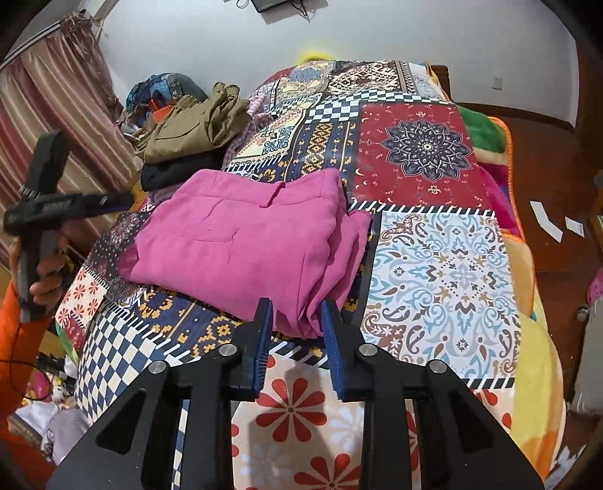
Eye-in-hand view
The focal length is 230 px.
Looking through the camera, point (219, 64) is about 1.232m away.
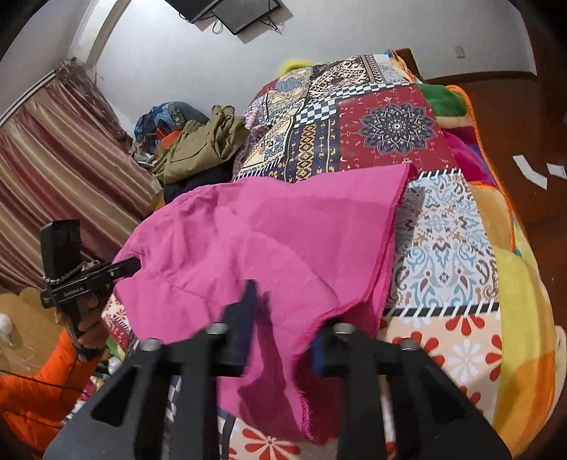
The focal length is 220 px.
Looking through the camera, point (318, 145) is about 0.317m away.
